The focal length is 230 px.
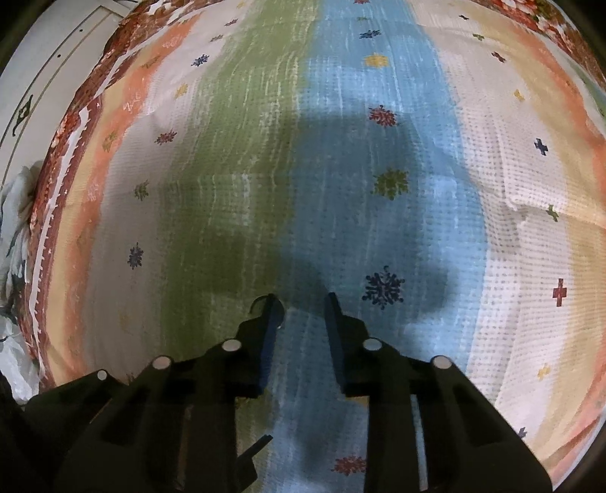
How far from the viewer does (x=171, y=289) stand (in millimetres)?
144

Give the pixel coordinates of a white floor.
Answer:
(38, 57)

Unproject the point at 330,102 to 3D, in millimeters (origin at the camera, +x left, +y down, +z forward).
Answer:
(-19, -101, 141)

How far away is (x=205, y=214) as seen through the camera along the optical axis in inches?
5.77

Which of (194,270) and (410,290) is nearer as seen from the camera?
(410,290)

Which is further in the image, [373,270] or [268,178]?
[268,178]

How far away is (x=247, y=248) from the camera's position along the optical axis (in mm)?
137

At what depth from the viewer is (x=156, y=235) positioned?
0.507ft

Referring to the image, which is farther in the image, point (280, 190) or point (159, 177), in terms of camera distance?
point (159, 177)

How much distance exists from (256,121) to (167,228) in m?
0.10

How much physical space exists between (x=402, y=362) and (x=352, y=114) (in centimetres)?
14.6

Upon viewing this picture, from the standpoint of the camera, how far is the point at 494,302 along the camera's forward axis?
98 mm

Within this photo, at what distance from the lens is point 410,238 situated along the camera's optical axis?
0.12 meters

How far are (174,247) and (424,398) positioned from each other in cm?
16.7

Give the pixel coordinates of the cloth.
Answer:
[530,204]

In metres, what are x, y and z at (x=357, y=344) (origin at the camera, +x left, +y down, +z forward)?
(-0.020, 0.036, 0.078)

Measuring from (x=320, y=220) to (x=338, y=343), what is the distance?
0.227 feet

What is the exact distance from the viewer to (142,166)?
17.4 cm

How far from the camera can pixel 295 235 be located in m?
0.13
